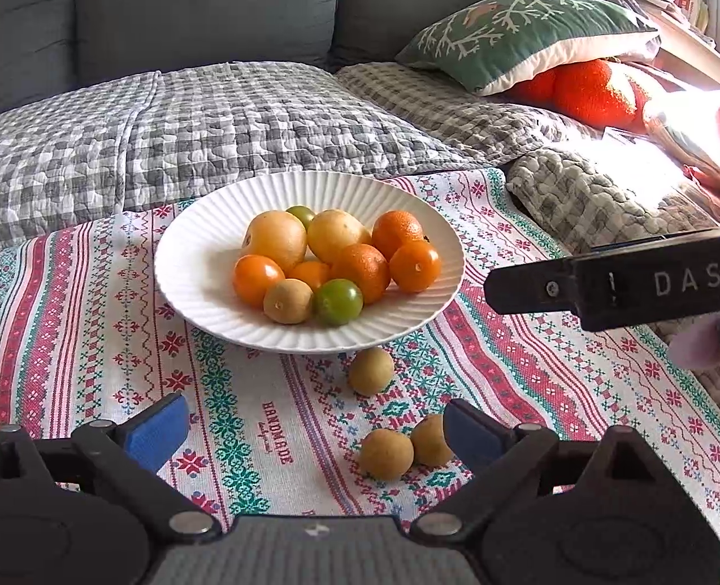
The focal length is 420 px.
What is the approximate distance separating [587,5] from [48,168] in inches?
29.73

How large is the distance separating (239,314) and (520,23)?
55.4 cm

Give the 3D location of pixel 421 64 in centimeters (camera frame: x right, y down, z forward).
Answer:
(12.5, -42.5, 70.2)

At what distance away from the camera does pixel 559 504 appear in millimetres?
61

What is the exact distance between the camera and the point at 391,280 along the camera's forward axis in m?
0.29

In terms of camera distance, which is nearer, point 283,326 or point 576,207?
point 283,326

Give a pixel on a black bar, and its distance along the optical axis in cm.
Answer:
[634, 284], 9.3 cm

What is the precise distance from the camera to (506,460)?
0.08 meters

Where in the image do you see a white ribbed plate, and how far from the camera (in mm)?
(193, 267), 270 mm

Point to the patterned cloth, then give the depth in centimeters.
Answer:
(46, 346), 22.9 centimeters

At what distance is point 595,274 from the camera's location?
0.323ft

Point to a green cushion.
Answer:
(527,35)

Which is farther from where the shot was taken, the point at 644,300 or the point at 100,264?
the point at 100,264

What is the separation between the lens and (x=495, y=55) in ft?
1.63

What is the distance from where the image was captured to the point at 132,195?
0.36 m

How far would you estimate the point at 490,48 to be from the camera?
19.67 inches

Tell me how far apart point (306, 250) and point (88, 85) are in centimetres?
77.1

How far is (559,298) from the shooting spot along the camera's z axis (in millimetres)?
132

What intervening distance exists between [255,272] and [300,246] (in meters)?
0.04

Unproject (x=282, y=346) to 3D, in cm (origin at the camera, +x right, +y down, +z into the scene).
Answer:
(-3.9, 2.7, 20.9)

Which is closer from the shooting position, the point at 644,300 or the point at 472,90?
the point at 644,300
